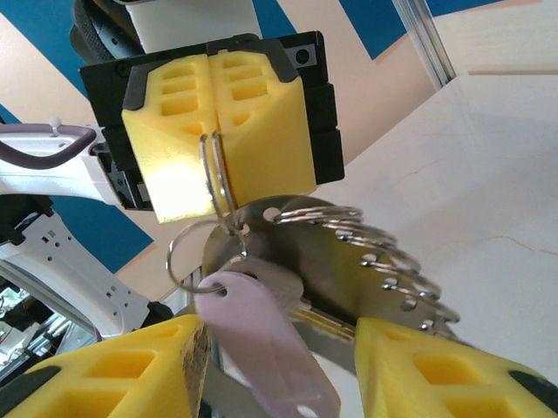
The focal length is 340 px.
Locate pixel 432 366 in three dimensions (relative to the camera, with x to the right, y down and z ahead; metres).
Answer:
(0.032, 0.033, 0.071)

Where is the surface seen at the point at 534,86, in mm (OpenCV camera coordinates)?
(425, -202, 560)

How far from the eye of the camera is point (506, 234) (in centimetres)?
39.6

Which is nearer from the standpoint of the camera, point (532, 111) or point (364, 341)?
point (364, 341)

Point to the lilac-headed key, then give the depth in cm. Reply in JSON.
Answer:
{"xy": [261, 339], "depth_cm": 7.7}

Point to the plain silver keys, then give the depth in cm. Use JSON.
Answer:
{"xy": [271, 280], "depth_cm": 7.7}

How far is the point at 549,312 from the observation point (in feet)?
1.022

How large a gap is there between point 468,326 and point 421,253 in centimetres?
12.2

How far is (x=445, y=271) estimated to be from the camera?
0.413 m

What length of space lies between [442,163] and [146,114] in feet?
1.861

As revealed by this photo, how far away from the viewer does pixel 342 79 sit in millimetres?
765

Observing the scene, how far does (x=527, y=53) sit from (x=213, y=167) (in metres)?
0.730

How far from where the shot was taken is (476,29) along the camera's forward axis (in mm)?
648

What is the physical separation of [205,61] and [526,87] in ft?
2.160

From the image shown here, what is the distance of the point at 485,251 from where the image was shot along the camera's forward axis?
39.7 cm

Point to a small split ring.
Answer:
(185, 257)

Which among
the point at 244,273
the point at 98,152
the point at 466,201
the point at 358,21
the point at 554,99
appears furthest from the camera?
the point at 358,21

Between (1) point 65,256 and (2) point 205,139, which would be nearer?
(2) point 205,139

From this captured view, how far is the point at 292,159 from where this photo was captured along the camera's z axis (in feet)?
0.300

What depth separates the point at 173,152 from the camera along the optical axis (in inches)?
3.22
